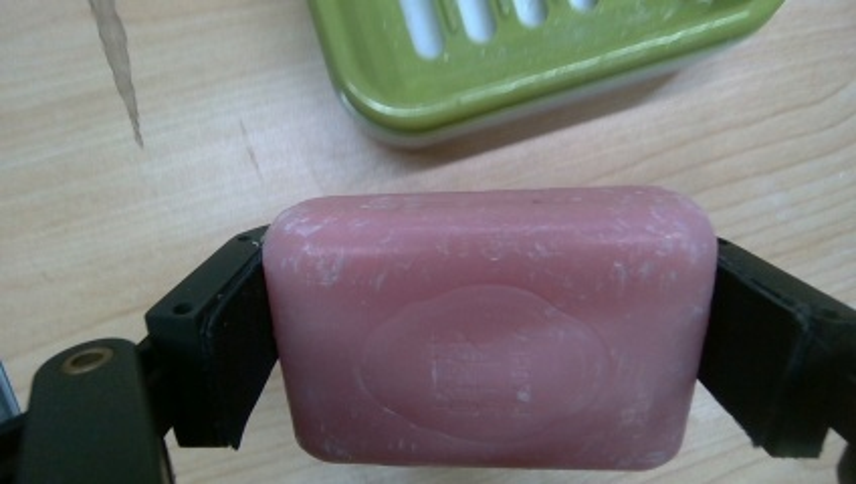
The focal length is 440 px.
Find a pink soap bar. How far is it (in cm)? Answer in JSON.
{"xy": [491, 315], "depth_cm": 7.4}
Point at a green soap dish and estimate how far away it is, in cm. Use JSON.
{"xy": [445, 65], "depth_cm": 14.0}
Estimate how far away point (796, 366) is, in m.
0.064
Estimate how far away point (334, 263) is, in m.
0.074
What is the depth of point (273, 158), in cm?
15.0
